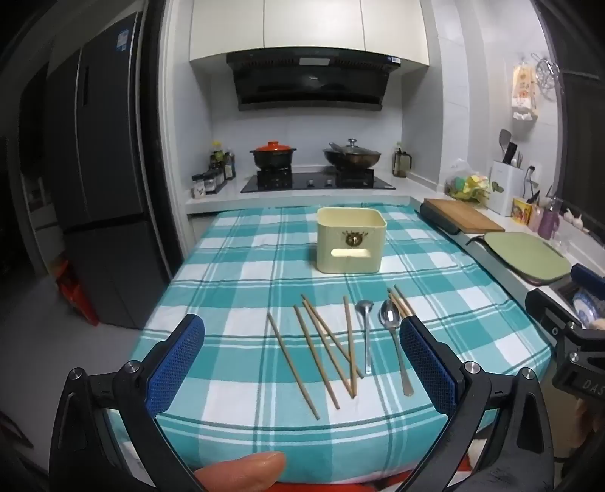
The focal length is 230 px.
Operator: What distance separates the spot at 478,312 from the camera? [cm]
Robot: 39.4 cm
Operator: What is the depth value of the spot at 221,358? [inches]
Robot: 13.5 in
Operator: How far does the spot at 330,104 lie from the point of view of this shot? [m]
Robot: 1.263 m
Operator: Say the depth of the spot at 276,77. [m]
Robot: 1.017 m
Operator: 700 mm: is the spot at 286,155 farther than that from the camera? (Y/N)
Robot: Y
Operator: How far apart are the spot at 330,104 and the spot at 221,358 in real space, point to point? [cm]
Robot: 147.0 cm
